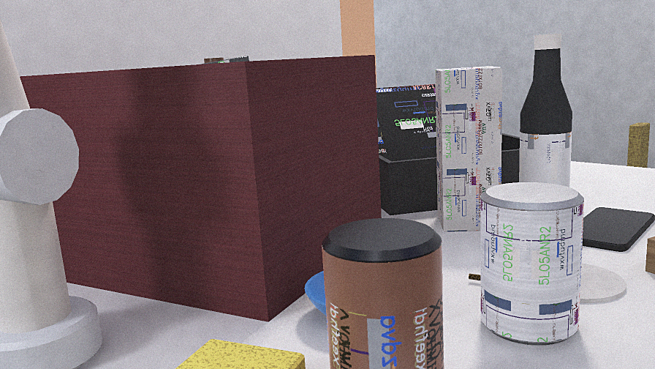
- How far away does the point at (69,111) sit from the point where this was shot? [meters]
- Looks like 0.537 m.
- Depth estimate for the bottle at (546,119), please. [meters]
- Estimated at 0.656 m.
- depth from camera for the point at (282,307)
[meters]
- 0.497 m, roughly.
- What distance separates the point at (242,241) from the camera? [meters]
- I'd say 0.472 m.
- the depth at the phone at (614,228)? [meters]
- Its depth is about 0.640 m.
